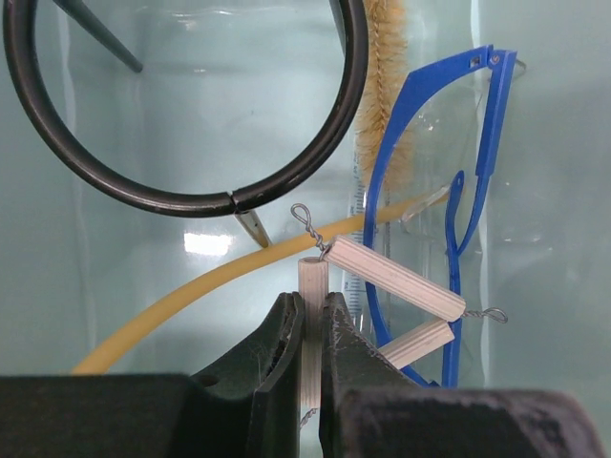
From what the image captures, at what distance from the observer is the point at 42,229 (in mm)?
173

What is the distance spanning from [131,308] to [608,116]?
0.734 ft

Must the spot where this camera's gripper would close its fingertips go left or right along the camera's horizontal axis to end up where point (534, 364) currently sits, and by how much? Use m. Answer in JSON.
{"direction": "right", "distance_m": 0.078}

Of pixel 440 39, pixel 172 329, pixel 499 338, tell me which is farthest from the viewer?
pixel 172 329

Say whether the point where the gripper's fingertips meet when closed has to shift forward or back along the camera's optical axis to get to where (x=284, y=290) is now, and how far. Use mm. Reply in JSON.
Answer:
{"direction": "forward", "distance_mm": 77}

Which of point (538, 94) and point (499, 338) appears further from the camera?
point (499, 338)

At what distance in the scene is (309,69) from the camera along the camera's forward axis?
0.219m

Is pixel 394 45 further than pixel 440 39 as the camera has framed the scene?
No

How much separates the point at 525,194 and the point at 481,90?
6.0cm

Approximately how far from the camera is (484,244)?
0.177 meters

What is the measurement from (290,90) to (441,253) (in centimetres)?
11.7

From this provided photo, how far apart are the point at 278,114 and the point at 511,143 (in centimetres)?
11.8

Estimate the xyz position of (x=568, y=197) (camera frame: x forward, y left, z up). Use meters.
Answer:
(0.121, -0.082, 0.010)

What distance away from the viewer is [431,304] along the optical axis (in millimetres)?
138

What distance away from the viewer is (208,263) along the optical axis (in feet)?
0.736

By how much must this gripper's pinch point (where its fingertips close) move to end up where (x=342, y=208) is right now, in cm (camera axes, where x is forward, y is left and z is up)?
(7.6, -1.6, 3.8)

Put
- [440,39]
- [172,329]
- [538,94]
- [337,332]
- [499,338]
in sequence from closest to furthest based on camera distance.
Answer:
1. [337,332]
2. [538,94]
3. [499,338]
4. [440,39]
5. [172,329]

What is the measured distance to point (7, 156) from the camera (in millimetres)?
152

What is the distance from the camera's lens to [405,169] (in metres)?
0.210

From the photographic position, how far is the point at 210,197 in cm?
9.4

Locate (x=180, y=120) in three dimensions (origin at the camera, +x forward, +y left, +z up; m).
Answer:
(0.220, 0.064, 0.056)

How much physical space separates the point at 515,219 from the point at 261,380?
122 millimetres

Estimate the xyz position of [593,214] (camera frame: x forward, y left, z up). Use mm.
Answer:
(111, -83, 4)

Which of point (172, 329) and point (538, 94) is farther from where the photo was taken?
point (172, 329)

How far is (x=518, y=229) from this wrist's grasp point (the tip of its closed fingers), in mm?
81

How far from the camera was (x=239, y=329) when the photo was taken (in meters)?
0.226

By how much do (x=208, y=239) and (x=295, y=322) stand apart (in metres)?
0.125
